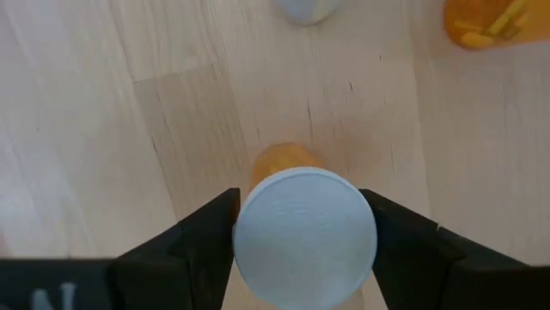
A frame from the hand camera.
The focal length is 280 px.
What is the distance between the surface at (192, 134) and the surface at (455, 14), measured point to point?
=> 14.3cm
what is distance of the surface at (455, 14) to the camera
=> 13.2cm
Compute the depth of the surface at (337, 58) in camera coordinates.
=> 14.0cm
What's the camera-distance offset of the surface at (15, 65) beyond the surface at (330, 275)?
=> 5.3cm
